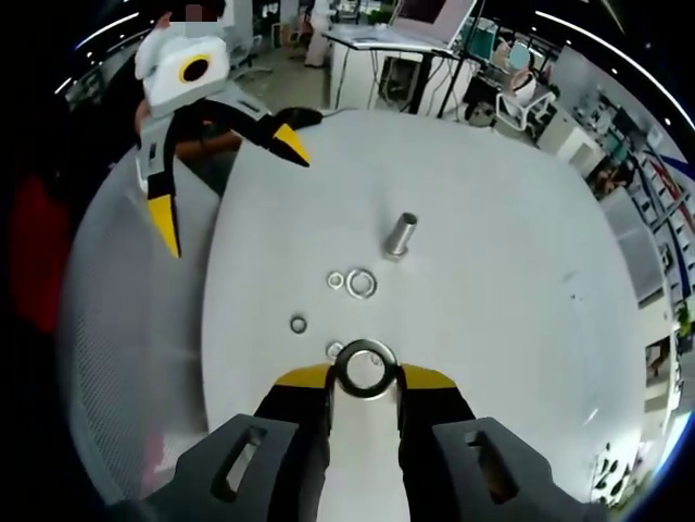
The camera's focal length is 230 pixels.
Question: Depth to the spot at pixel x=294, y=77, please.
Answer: approximately 218.8 centimeters

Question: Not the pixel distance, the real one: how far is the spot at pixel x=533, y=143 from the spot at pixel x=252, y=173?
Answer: approximately 314.5 centimeters

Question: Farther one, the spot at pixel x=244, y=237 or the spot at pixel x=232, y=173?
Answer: the spot at pixel x=232, y=173

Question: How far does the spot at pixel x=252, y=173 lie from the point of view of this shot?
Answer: approximately 31.8 centimeters

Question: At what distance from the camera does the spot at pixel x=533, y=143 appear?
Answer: approximately 190.4 centimeters

